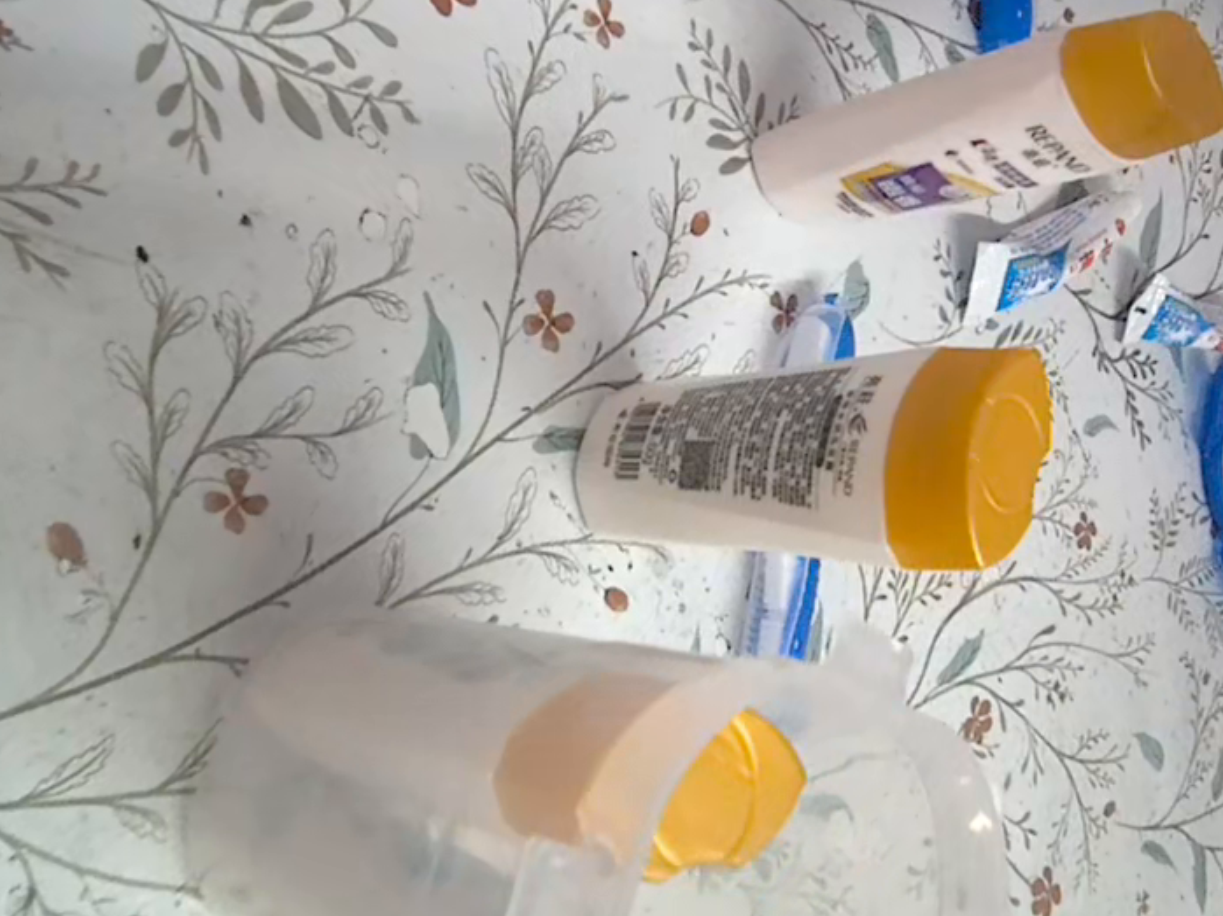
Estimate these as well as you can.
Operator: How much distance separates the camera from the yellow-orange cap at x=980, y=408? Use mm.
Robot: Its depth is about 210 mm.
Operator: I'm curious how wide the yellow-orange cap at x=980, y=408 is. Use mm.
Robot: About 29 mm, judging by the image.
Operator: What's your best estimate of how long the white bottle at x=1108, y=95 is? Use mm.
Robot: My estimate is 115 mm.
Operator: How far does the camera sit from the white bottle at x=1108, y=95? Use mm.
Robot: Roughly 257 mm from the viewpoint.
